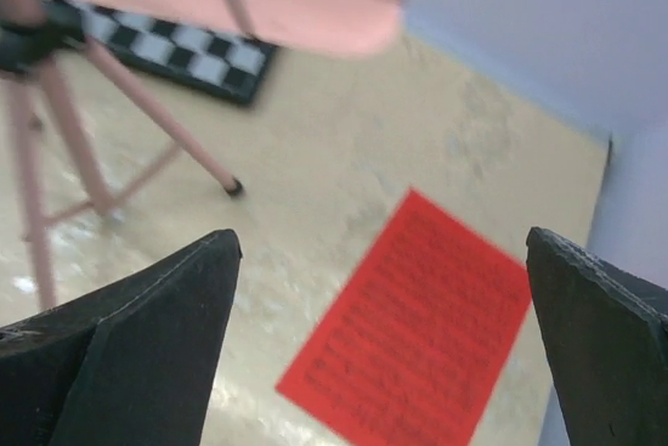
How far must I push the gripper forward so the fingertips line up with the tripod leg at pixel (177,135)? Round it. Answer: Close to 27 cm.
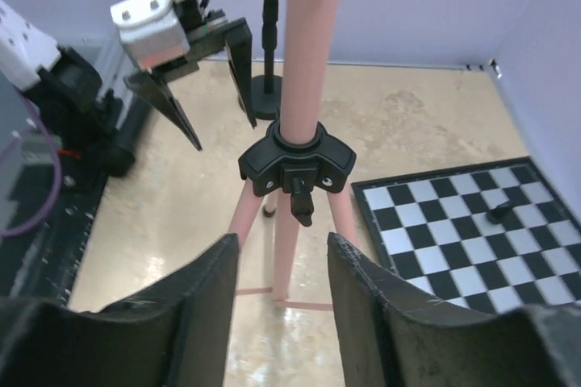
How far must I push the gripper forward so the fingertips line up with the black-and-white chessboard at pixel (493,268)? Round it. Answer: Close to 17 cm.
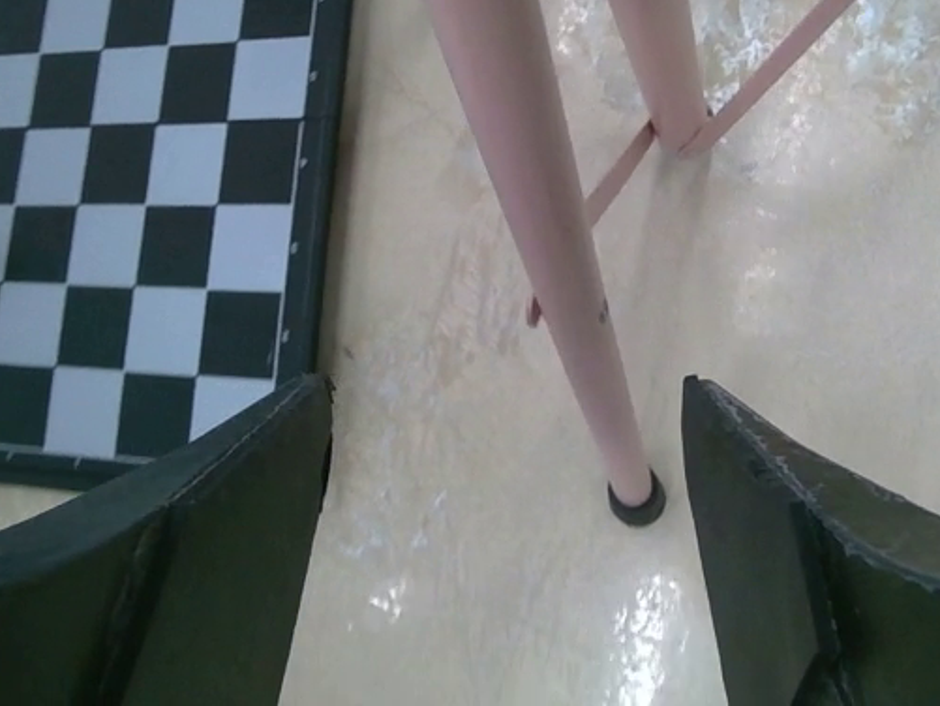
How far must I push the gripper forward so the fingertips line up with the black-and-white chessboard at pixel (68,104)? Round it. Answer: Close to 22 cm.
